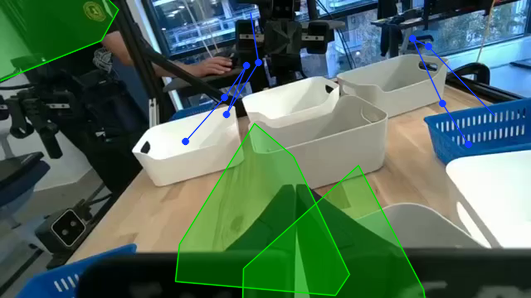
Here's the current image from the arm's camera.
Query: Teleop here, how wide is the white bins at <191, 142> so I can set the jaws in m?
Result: 0.184 m.
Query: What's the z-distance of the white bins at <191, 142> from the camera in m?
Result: 0.592 m.
